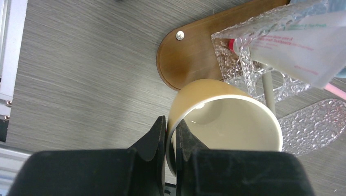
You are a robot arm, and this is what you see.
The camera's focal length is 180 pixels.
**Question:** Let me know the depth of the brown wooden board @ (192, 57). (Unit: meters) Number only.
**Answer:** 0.263

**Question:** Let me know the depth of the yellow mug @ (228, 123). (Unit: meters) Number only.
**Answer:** 0.183

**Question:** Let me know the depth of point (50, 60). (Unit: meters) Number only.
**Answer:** 0.264

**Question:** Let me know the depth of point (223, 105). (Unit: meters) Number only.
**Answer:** 0.196

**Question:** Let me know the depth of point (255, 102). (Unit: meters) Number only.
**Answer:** 0.115

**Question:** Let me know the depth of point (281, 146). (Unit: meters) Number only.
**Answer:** 0.122

